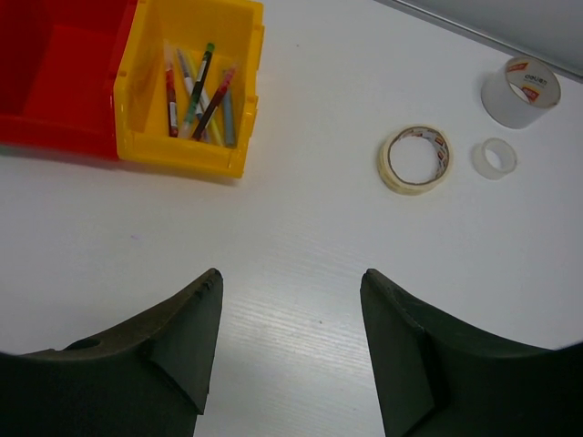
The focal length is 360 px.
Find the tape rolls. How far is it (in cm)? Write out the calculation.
Position in the image: (415, 159)
Opposite edges: (400, 131), (429, 189)
Size in the image = sqrt((429 - 400)**2 + (189 - 131)**2) = 65 px
True size ~ 8.1 cm
Distance from the camera = focal length * true size / size in the image = 360 * 8.1 / 65 = 44.9 cm
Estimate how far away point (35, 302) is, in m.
0.312
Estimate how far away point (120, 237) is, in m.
0.343
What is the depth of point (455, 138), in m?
0.463
